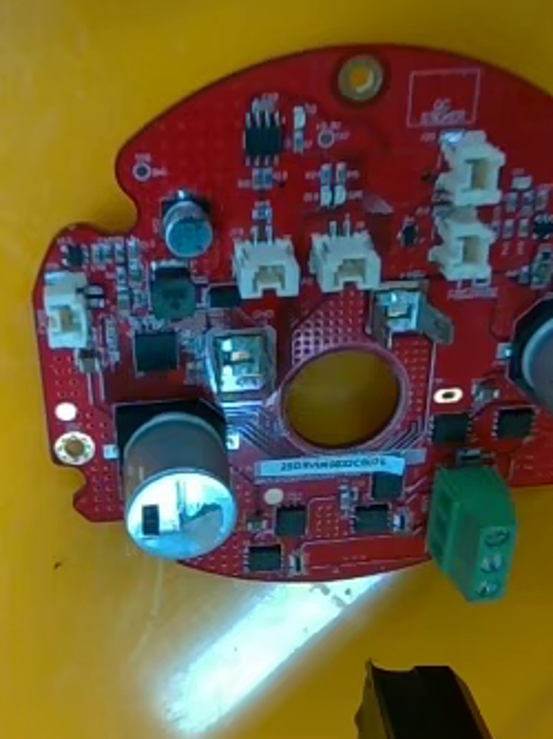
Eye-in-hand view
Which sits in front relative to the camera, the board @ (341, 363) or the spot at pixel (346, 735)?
the board @ (341, 363)
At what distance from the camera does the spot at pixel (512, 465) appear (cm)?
15.0 cm
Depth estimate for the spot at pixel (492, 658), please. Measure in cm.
17.1 cm
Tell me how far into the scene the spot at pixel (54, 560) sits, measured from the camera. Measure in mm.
147 mm
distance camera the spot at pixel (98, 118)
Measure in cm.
12.1 cm
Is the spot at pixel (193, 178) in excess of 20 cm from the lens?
nope
